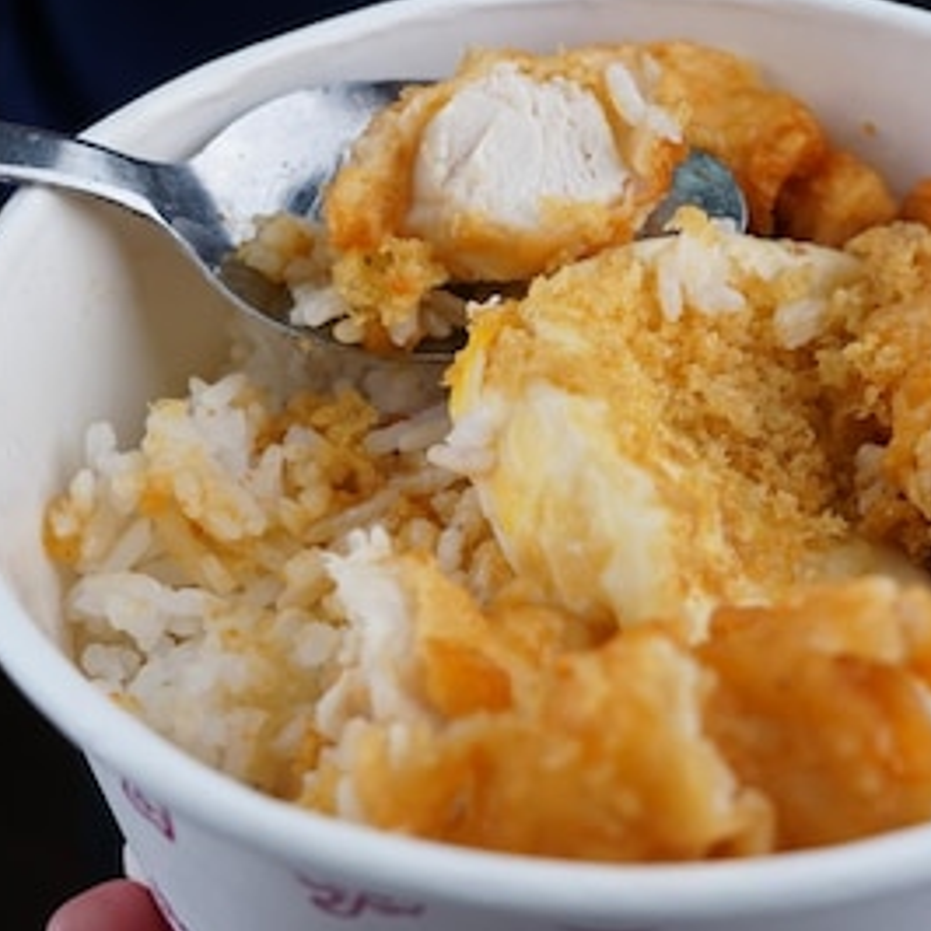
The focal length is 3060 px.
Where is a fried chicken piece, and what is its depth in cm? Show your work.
Pixel: (554, 180)
Opposite edges: (246, 250), (813, 117)
Size in the image = sqrt((813 - 246)^2 + (250 - 117)^2) = 582 px
True size: about 6.3 cm
Depth = focal length * true size / size in the image = 3060 * 6.3 / 582 = 33.1 cm
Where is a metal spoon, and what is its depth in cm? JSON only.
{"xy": [29, 155], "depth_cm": 32.6}
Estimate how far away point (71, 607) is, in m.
0.320
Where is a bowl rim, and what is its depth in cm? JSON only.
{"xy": [652, 883], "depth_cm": 26.1}
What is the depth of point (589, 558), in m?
0.295
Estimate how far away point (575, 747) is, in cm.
26.7
